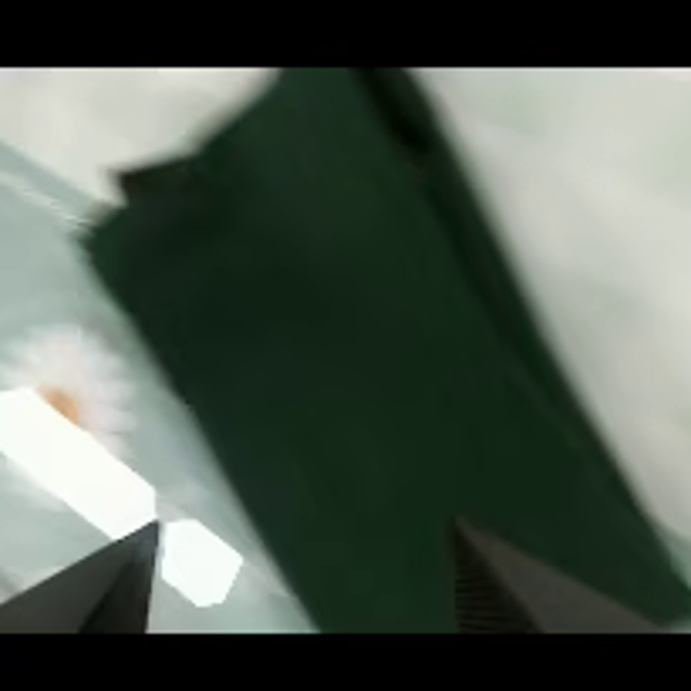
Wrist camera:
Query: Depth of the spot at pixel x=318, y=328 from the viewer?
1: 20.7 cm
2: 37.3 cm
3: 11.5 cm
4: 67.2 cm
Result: 2
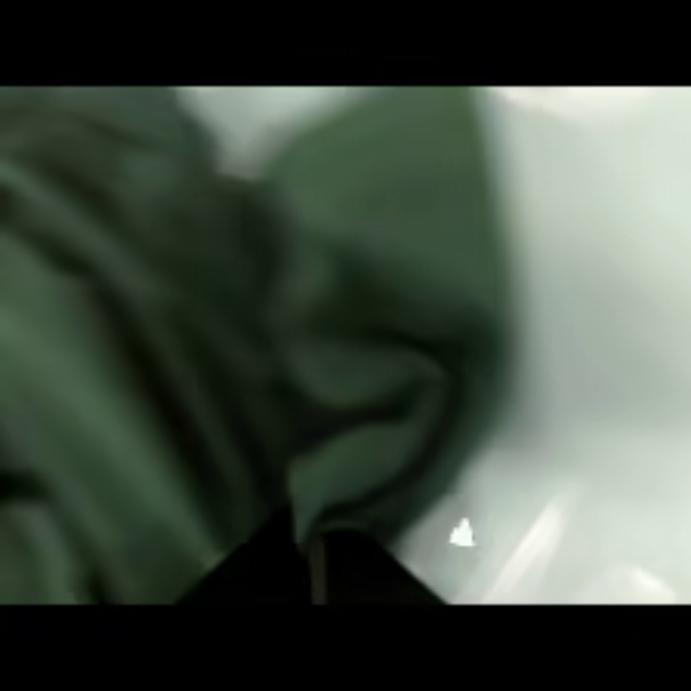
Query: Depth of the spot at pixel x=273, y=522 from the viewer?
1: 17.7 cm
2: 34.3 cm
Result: 1
